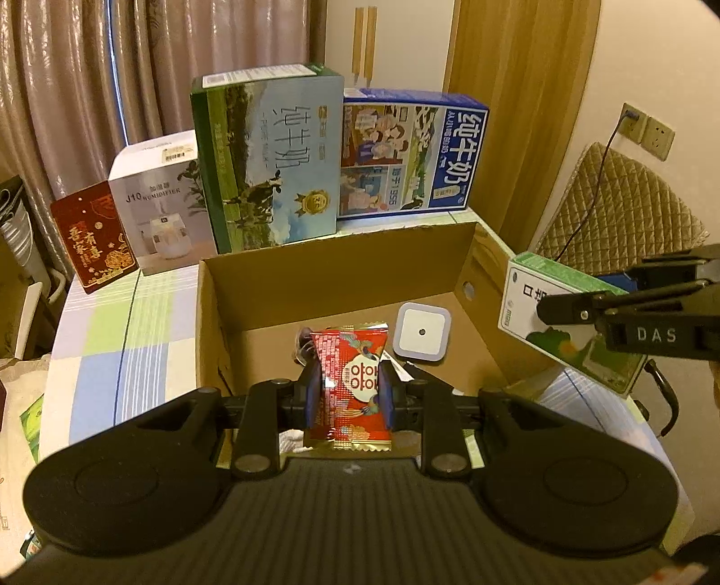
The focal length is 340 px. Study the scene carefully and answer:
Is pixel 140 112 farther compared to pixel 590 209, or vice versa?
pixel 140 112

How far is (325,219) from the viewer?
0.553 meters

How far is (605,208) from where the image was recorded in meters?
0.693

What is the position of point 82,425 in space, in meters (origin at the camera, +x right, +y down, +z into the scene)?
(-0.338, 0.175, 0.291)

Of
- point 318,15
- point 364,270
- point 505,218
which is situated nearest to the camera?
point 364,270

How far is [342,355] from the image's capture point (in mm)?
158

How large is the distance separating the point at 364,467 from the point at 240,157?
44.2 cm

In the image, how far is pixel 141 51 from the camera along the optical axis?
81.1 centimetres

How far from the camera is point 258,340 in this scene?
0.414m

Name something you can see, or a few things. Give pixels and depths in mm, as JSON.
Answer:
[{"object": "open brown cardboard box", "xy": [342, 275], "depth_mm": 401}, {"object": "checked worktop", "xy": [131, 324], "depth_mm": 410}, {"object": "red foil snack packet", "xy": [352, 378], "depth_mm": 152}]

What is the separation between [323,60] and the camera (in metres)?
1.135

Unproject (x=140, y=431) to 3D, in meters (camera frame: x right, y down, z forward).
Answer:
(-0.050, 0.034, 0.062)

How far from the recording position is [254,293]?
380 millimetres

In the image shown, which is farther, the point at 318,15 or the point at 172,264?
the point at 318,15

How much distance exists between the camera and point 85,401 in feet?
1.035

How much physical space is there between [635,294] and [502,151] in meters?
0.738

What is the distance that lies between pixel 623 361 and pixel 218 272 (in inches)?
14.37

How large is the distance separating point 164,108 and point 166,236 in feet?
3.215
